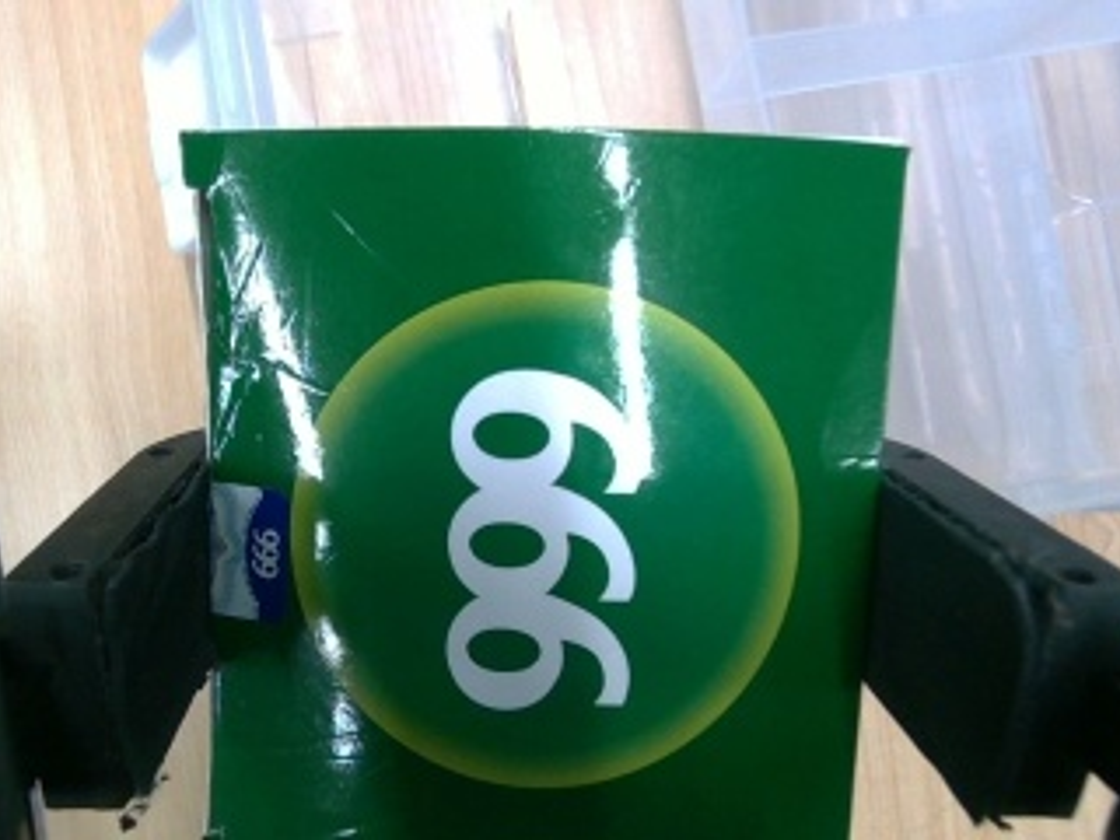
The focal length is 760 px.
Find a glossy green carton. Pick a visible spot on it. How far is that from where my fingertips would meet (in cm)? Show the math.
Where the fingertips would meet: at (513, 464), depth: about 11.2 cm
Glossy green carton: at (551, 323), depth: about 7.7 cm
Forward = object depth - fingertip depth = 7.7 - 11.2 = -3.5 cm
Right of the fingertips: about 0.1 cm
Down from the fingertips: about -1.6 cm
Distance = sqrt(forward^2 + right^2 + down^2) = sqrt((-3.5)^2 + 0.1^2 + (-1.6)^2) = 3.8 cm
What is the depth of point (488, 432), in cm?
7.8
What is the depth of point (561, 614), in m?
0.080
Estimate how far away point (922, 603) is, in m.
0.076
